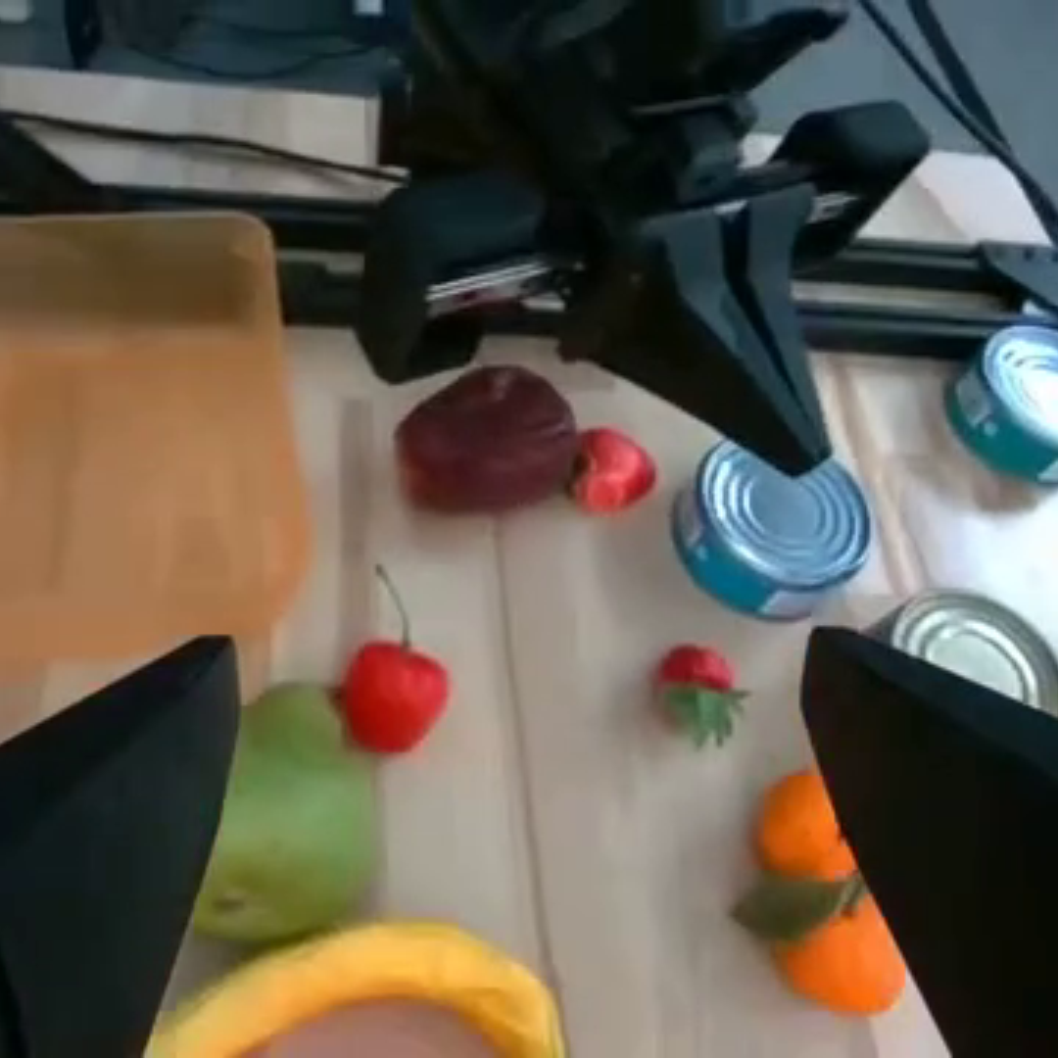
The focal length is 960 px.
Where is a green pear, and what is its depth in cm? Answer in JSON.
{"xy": [298, 833], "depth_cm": 29.3}
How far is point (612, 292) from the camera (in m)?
0.264
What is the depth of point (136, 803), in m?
0.080
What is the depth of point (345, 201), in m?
0.511
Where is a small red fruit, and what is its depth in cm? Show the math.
Position in the image: (395, 686)
Opposite edges: (357, 653), (447, 681)
Size in the image = √((447 − 357)² + (681 − 653)²) = 94 px
True size ≈ 3.6 cm
Distance = focal length × true size ÷ size in the image = 960 × 3.6 ÷ 94 = 36.8 cm
